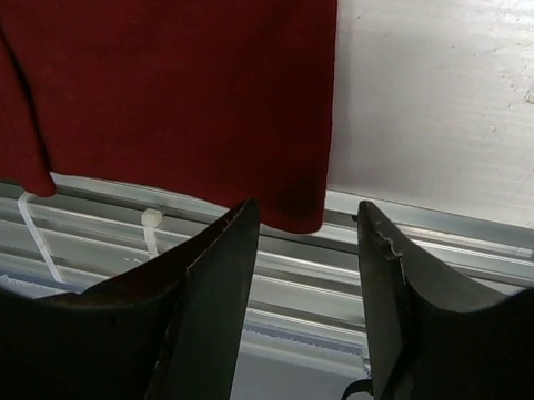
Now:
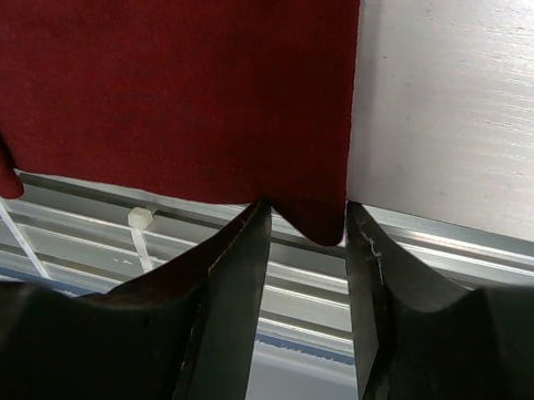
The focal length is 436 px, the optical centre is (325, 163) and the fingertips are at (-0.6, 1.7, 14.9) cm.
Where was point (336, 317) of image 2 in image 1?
[325, 304]
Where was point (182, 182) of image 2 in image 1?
[193, 180]
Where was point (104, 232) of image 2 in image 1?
[119, 232]
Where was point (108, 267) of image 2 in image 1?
[117, 267]
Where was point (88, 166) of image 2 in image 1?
[114, 166]
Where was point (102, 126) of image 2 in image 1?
[130, 131]
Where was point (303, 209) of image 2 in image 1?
[290, 203]
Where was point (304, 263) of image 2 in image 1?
[299, 254]
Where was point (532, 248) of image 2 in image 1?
[483, 227]
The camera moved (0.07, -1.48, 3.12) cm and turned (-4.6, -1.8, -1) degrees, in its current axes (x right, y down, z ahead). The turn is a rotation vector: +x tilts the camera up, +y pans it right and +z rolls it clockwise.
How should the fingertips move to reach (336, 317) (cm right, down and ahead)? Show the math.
In image 1: (325, 304)
Lens distortion: small
With the camera's turn undone = (325, 304) rotated by (4.6, 1.8, 1) degrees = (336, 266)
Disparity in y = 266 - 317 = -51 px
Pixels from centre = 266 - 163 = 103 px
Depth = (focal length × move down - pixels from centre × move ahead) / disparity = (436 × (-1.48) - 103 × 3.12) / (-51) = (-645.28 - 321.36) / (-51) = -966.64 / (-51) = 19.0 cm
Right of the camera = (x - centre x) × depth / focal length = (336 - 325) × 19.0 / 436 = 0.5 cm
Down from the camera = (y - centre y) × depth / focal length = (317 - 163) × 19.0 / 436 = 6.7 cm
Offset = (right, down, depth) - fingertips = (0.5, 6.7, 19.0) - (-0.6, 1.7, 14.9) = (1.1, 5.0, 4.1) cm
Is that point where the fingertips would close? no
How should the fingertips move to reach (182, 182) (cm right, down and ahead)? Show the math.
In image 1: (193, 180)
Lens distortion: small
With the camera's turn undone = (193, 180) rotated by (4.6, 1.8, 1) degrees = (208, 143)
Disparity in y = 143 - 182 = -39 px
Pixels from centre = 143 - 163 = -20 px
Depth = (focal length × move down - pixels from centre × move ahead) / disparity = (436 × (-1.48) - (-20) × 3.12) / (-39) = (-645.28 - (-62.4)) / (-39) = -582.88 / (-39) = 14.9 cm
Right of the camera = (x - centre x) × depth / focal length = (182 - 325) × 14.9 / 436 = -4.9 cm
Down from the camera = (y - centre y) × depth / focal length = (182 - 163) × 14.9 / 436 = 0.6 cm
Offset = (right, down, depth) - fingertips = (-4.9, 0.6, 14.9) - (-0.6, 1.7, 14.9) = (-4.3, -1.1, 0.0) cm
Is that point where the fingertips would close? maybe
